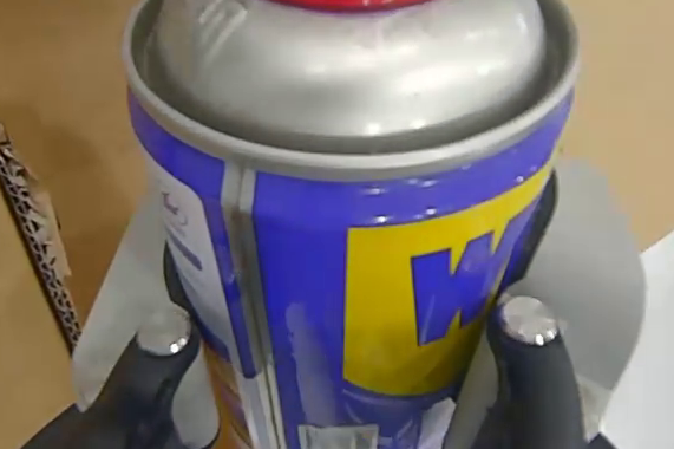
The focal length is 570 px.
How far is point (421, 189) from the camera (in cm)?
6.7
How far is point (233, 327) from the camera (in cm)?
9.1
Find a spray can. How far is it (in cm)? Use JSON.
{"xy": [351, 90], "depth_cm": 6.5}
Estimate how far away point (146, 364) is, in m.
0.088
